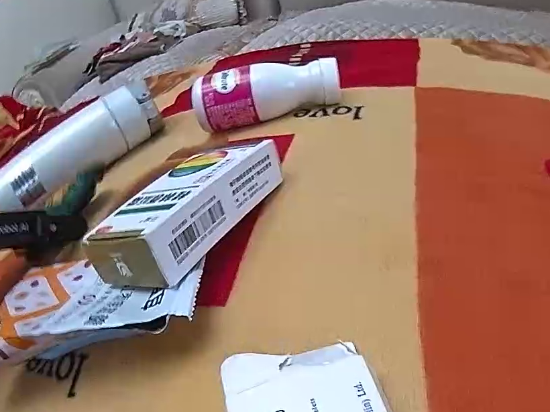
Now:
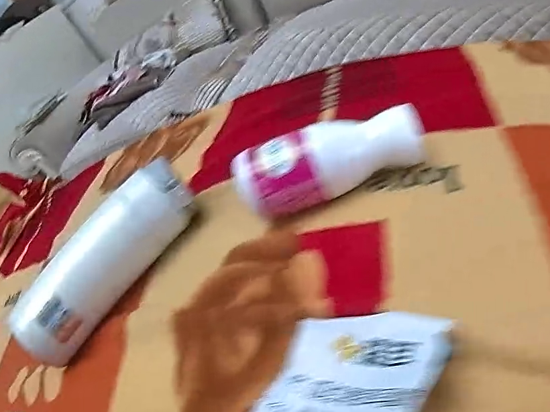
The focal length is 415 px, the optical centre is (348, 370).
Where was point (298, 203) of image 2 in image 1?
[234, 116]
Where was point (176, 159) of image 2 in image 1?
[158, 96]
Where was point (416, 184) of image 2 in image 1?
[329, 114]
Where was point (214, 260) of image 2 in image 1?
[161, 157]
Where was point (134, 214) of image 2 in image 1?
[110, 114]
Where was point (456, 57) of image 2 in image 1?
[411, 45]
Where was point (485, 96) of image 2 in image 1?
[417, 69]
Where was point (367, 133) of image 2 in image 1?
[300, 73]
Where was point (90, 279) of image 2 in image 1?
[61, 159]
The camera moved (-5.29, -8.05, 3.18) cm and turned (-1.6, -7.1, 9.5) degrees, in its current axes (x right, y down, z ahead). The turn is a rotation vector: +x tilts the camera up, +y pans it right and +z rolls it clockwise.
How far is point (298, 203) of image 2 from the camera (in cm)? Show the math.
In image 1: (234, 116)
Lens distortion: too large to triangulate
Depth ≈ 23.0 cm
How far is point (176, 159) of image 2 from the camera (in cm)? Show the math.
In image 1: (158, 96)
Lens distortion: too large to triangulate
Depth ≈ 37.4 cm
